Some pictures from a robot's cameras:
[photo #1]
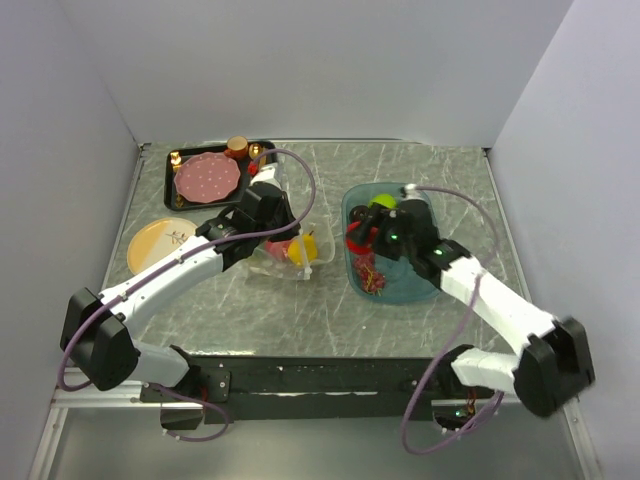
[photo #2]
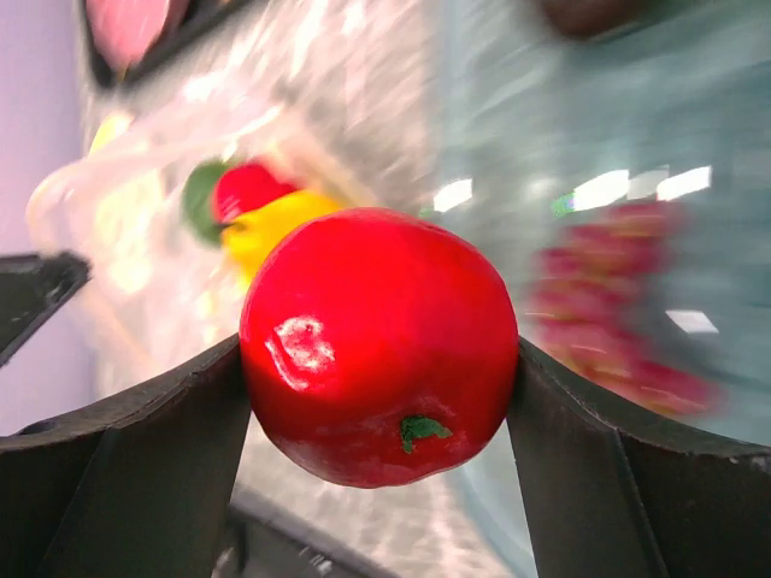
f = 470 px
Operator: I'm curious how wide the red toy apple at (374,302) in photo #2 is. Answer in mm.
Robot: Approximately 68 mm.
